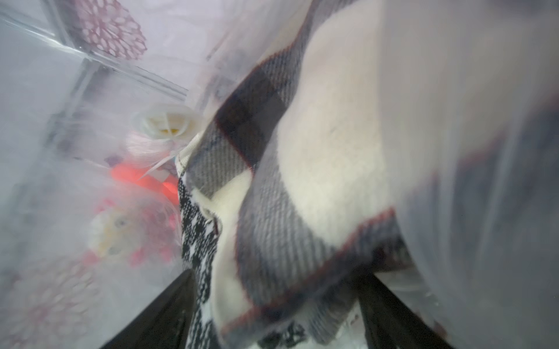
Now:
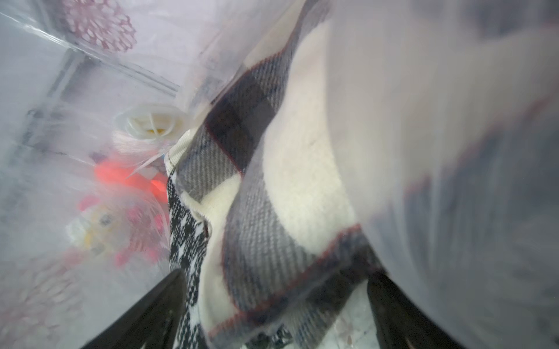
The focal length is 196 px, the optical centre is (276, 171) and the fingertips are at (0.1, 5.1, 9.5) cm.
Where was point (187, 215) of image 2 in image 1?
[197, 214]
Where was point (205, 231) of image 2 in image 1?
[215, 229]
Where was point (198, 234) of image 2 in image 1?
[208, 232]
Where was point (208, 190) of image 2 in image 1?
[219, 187]
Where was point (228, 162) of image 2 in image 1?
[238, 158]
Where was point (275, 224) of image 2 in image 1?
[293, 215]
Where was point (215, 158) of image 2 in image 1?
[225, 154]
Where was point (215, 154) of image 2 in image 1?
[225, 150]
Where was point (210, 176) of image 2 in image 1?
[221, 172]
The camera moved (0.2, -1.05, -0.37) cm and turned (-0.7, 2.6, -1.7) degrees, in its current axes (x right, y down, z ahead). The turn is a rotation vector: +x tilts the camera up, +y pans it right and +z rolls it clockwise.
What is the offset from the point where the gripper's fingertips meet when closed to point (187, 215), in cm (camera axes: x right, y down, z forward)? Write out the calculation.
Same point in image 1: (197, 214)
Lens distortion: small
Without the rotation = (197, 214) rotated by (0.7, -2.6, 1.7) degrees = (185, 210)
Shift in y = 210 - 215 = -5 px, too small to triangulate
Estimated depth: about 26.9 cm
Right of the camera: about -12.3 cm
Down from the camera: about 5.6 cm
From the fingertips = (right, down, depth) - fingertips = (-12.3, 5.6, 26.9) - (0.1, 5.1, 9.5) = (-12.4, 0.5, 17.4) cm
Between the fingers? no
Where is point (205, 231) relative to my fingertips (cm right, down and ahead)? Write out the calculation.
Same point in image 1: (215, 229)
Lens distortion: small
Without the rotation = (215, 229) rotated by (0.7, -2.6, 1.7) degrees = (204, 225)
Shift in y = 225 - 231 = -6 px, too small to triangulate
Estimated depth: about 22.4 cm
Right of the camera: about -8.2 cm
Down from the camera: about 6.4 cm
From the fingertips = (right, down, depth) - fingertips = (-8.2, 6.4, 22.4) - (0.1, 5.1, 9.5) = (-8.3, 1.3, 12.9) cm
Between the fingers? no
